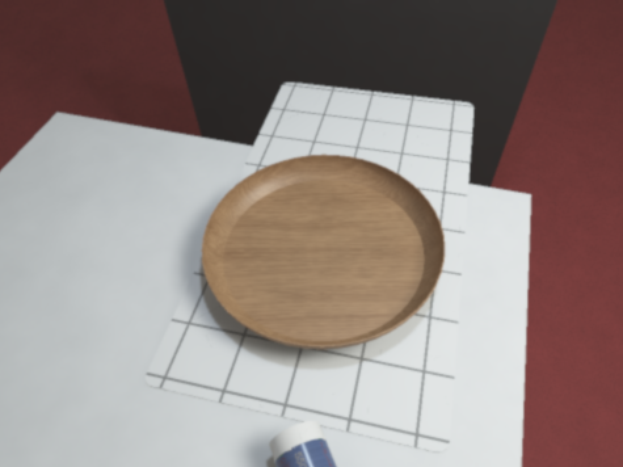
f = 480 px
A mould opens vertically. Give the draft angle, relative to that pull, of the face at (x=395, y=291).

90°.

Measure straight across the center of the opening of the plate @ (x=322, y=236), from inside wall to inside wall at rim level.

0.25 metres.

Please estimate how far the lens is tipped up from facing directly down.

39°.

